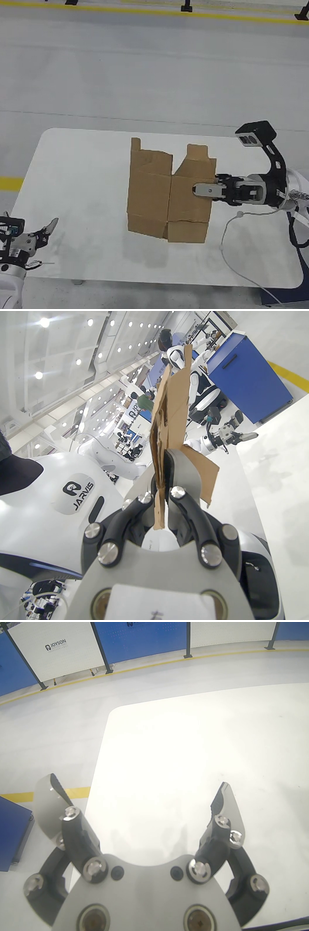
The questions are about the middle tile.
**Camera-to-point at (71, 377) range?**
Approximately 4.65m.

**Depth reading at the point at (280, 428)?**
That's 0.55m.

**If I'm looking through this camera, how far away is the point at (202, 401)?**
About 2.64m from the camera.

